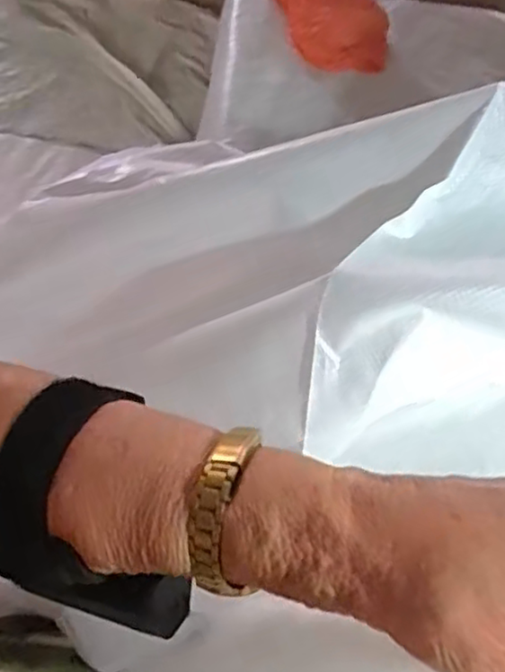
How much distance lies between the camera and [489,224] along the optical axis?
0.36m

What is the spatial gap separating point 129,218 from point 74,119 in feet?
4.15

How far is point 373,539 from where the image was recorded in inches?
7.02

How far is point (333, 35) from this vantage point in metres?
0.90

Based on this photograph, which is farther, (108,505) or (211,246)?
(211,246)

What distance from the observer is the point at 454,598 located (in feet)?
0.55

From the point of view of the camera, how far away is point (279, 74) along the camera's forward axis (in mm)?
910

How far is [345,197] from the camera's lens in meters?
0.39

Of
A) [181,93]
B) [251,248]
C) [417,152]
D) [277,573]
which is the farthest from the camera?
[181,93]

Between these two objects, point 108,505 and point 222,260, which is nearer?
point 108,505

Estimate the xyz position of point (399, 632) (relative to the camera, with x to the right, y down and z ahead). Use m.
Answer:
(0.039, 0.079, 0.174)

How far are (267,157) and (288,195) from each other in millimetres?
30

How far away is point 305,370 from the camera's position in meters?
0.33

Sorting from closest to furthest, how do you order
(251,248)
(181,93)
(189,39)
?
(251,248) → (181,93) → (189,39)

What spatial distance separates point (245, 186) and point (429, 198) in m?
0.12

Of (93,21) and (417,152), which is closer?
(417,152)

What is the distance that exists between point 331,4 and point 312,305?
2.422 ft

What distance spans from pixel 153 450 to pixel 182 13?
6.049 ft

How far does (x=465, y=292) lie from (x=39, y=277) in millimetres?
306

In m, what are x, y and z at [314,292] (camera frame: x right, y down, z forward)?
(0.030, -0.021, 0.319)

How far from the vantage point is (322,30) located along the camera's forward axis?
0.90 metres

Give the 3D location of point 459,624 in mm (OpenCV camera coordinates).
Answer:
(52, 73, 166)

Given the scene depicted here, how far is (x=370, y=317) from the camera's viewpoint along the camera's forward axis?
31.1cm
